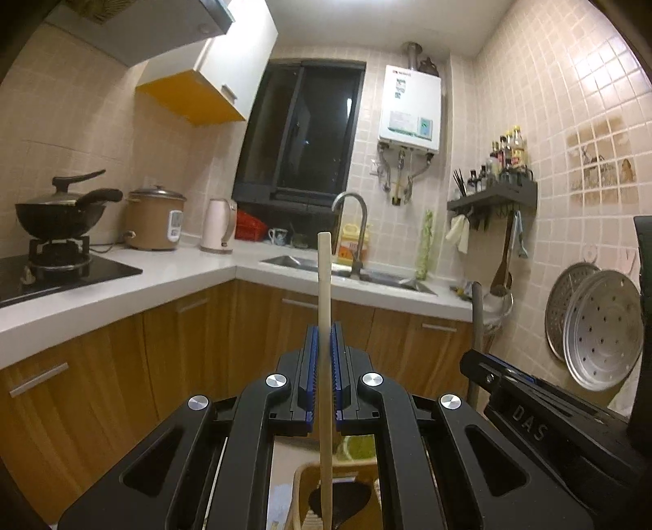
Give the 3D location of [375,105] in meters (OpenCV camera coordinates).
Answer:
(0.303, -0.998, 1.266)

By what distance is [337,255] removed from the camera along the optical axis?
1.353 meters

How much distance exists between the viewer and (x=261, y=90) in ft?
4.535

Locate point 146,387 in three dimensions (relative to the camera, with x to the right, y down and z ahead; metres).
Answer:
(-0.436, 0.285, 0.447)

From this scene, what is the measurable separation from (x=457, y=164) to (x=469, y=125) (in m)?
0.280

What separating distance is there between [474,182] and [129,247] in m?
1.417

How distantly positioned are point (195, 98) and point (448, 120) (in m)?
1.348

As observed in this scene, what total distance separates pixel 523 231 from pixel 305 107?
142.1 cm

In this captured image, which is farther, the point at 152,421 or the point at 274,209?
the point at 274,209

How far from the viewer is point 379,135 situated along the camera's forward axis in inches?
46.21

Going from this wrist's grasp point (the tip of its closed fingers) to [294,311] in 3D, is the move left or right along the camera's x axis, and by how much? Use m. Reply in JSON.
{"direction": "left", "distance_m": 0.108}

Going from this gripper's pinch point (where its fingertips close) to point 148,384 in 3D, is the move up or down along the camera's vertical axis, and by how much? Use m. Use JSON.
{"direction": "down", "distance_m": 0.245}

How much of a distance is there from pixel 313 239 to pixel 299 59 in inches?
51.14

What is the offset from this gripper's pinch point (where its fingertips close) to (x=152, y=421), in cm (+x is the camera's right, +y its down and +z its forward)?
(-45.4, 36.2, 31.7)

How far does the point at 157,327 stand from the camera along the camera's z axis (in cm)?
49.3

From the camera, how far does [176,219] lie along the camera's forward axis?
0.856 m

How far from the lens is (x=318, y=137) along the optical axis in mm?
1393

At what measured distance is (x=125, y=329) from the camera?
38.0 centimetres

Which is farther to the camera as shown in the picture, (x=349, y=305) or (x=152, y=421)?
(x=349, y=305)

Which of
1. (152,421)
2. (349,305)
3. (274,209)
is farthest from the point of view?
(274,209)

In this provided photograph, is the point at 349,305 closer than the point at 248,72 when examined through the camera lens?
Yes

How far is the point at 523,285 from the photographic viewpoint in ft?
2.245

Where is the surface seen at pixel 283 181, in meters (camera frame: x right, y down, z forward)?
(-0.260, -0.541, 1.453)

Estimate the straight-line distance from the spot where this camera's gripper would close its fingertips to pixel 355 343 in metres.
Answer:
0.777

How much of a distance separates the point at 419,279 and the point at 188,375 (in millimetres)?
1154

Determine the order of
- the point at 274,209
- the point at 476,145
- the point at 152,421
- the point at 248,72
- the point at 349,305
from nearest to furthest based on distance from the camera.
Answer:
the point at 152,421
the point at 349,305
the point at 248,72
the point at 476,145
the point at 274,209

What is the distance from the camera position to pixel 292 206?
1440mm
